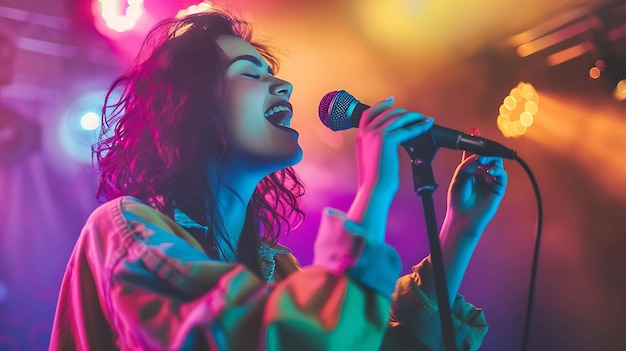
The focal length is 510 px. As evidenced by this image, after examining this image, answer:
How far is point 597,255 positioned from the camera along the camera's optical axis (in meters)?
3.43

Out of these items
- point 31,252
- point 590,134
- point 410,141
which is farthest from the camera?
point 590,134

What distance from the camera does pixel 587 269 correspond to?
3.40 m

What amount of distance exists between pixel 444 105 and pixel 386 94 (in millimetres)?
444

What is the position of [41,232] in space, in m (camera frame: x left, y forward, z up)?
(1.55, 2.88, -0.33)

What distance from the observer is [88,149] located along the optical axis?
9.74 ft

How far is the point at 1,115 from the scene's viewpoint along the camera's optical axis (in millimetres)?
2871

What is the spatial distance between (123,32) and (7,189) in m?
1.11

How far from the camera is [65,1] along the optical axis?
291cm

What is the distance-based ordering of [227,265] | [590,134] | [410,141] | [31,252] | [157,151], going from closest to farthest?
[227,265] < [410,141] < [157,151] < [31,252] < [590,134]

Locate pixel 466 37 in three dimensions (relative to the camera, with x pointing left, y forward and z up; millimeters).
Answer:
(-1045, 3439, 939)

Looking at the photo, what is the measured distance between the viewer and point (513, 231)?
334cm

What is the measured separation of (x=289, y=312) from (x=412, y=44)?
297 cm

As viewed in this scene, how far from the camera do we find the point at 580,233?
3445 mm

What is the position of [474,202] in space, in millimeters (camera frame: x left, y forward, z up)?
(-423, 1325, -71)

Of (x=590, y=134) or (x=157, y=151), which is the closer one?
(x=157, y=151)

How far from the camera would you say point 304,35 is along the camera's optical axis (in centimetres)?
317

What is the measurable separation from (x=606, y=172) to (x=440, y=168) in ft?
4.01

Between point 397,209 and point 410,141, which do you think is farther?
point 397,209

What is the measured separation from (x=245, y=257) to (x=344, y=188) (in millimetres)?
1764

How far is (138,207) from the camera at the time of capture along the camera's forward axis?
0.98 meters

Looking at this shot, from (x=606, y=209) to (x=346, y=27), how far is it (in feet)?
7.09
